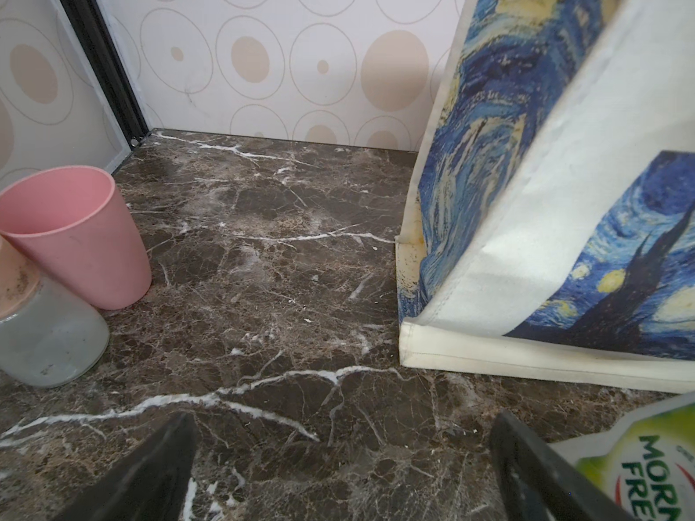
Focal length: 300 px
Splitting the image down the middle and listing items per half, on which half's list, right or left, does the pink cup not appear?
right
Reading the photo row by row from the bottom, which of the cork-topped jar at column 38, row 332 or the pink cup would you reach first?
the cork-topped jar
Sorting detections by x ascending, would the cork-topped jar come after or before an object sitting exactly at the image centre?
before
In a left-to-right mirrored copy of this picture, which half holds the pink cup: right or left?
right
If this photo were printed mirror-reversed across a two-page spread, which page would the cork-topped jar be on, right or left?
right
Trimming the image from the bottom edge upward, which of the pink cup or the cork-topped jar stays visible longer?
the pink cup
